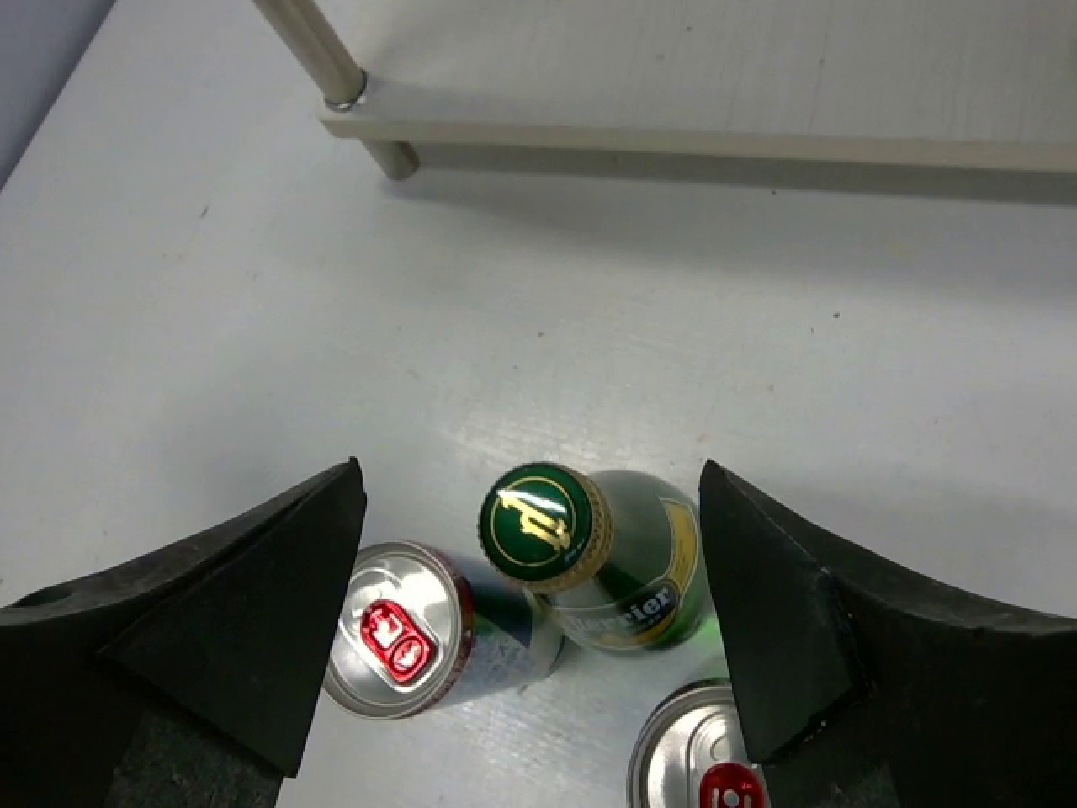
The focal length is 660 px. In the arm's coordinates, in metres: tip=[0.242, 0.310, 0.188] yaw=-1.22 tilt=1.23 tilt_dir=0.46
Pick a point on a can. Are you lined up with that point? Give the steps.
Can: at (435, 632)
Spot straight below the gripper: (528, 482)
Offset right in the image ≈ -0.045 m
Offset up in the image ≈ -0.033 m
Image right, in the arm's axes = (cos(yaw), sin(yaw)) = (cos(-1.22), sin(-1.22)) = (0.344, -0.939)
Image up, in the arm's axes = (-sin(yaw), cos(yaw)) = (0.939, 0.344)
Move = offset right × image right + offset up × image up = -0.045 × (0.344, -0.939) + (-0.033) × (0.939, 0.344) = (-0.046, 0.031) m
Goal = tip + move = (0.242, 0.310) + (-0.046, 0.031) = (0.196, 0.341) m
Distance to move = √((-0.046)² + 0.031²) = 0.055 m
Lined up (within 0.02 m)? 0.055 ≥ 0.02, so no
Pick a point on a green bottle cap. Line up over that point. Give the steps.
Green bottle cap: at (544, 517)
Spot straight below the gripper: (528, 482)
Offset right in the image ≈ 0.007 m
Offset up in the image ≈ -0.010 m
Image right, in the arm's axes = (cos(yaw), sin(yaw)) = (cos(-1.22), sin(-1.22)) = (0.344, -0.939)
Image up, in the arm's axes = (-sin(yaw), cos(yaw)) = (0.939, 0.344)
Move = offset right × image right + offset up × image up = 0.007 × (0.344, -0.939) + (-0.010) × (0.939, 0.344) = (-0.007, -0.010) m
Goal = tip + move = (0.242, 0.310) + (-0.007, -0.010) = (0.235, 0.300) m
Distance to move = √((-0.007)² + (-0.010)²) = 0.012 m
Lined up before the move (within 0.02 m)? 0.012 < 0.02, so yes
